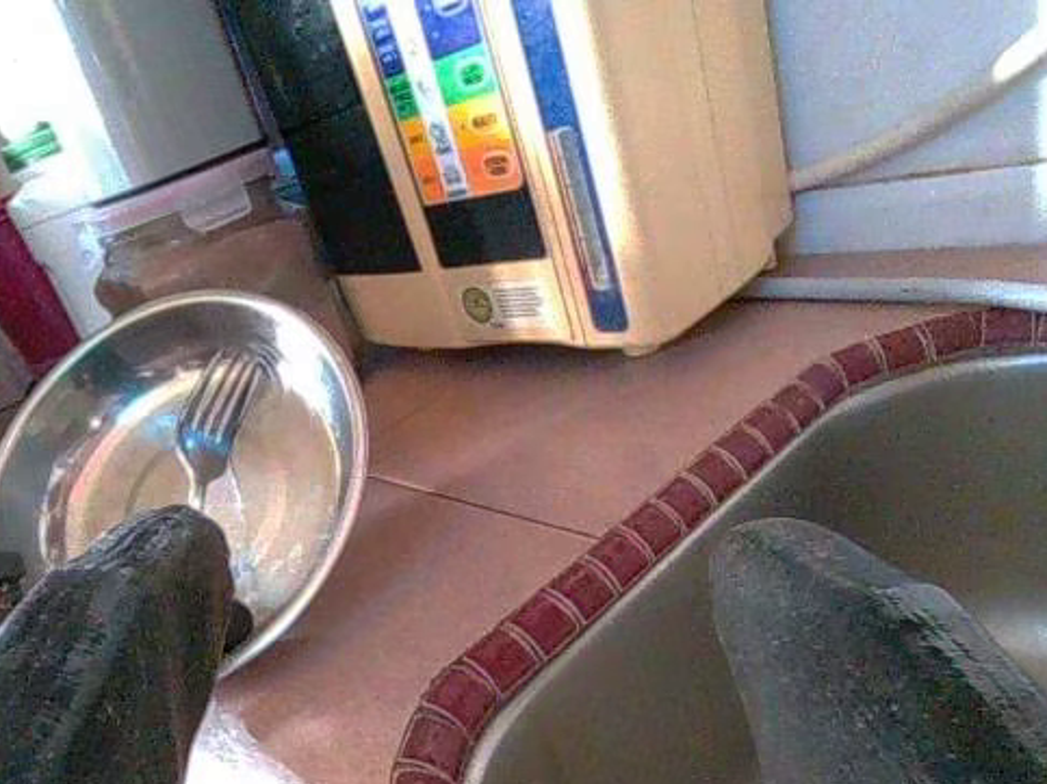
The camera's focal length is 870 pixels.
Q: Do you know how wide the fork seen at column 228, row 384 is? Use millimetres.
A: Something like 25 millimetres.
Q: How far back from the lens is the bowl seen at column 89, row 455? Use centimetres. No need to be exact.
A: Estimated at 36 centimetres.
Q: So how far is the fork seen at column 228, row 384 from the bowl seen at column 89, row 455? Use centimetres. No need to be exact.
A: I'd say 7 centimetres.
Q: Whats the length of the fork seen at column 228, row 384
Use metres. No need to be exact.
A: It comes to about 0.05 metres.
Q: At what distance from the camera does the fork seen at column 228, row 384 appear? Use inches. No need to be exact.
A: 14 inches from the camera.
